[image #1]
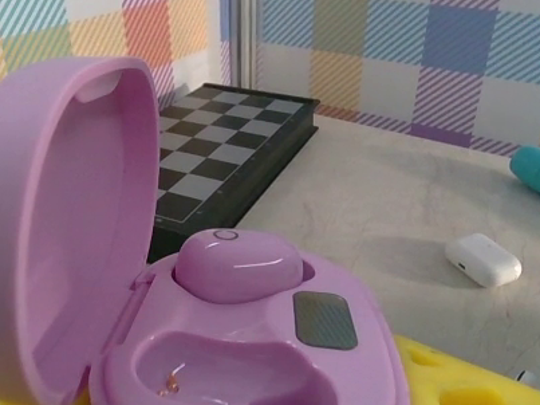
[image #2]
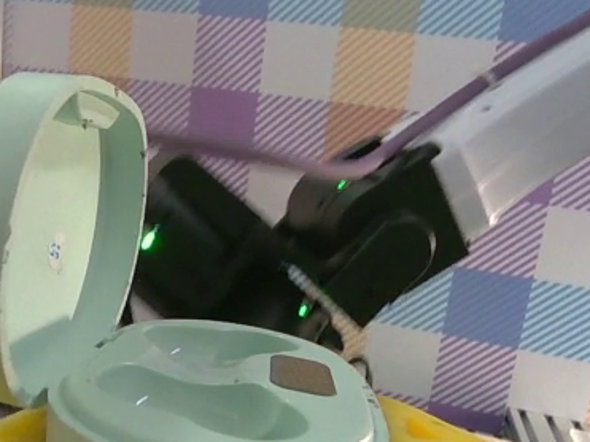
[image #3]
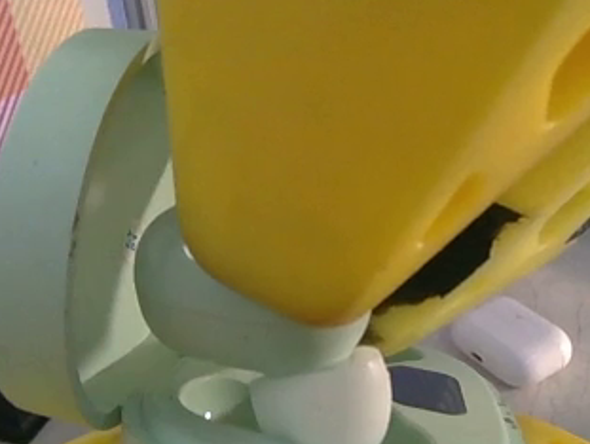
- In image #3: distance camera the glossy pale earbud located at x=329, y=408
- 6.2 centimetres.
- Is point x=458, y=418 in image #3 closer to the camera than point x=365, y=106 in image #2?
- Yes.
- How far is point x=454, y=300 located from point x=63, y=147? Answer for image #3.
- 3.8 centimetres.
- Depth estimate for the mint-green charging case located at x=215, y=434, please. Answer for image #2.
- 6.1 centimetres.
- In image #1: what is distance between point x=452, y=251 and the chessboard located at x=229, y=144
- 26.2 centimetres.
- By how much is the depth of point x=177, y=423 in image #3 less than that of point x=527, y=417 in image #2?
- 71.4 centimetres.
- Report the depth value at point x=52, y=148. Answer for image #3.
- 6.2 centimetres.
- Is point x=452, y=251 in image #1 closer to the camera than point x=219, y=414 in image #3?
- No.
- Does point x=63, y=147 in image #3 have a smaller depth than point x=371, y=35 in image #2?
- Yes.
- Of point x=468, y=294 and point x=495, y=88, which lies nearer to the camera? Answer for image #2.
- Point x=495, y=88.
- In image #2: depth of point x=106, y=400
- 6.5 centimetres.
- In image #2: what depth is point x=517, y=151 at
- 31.5 centimetres.
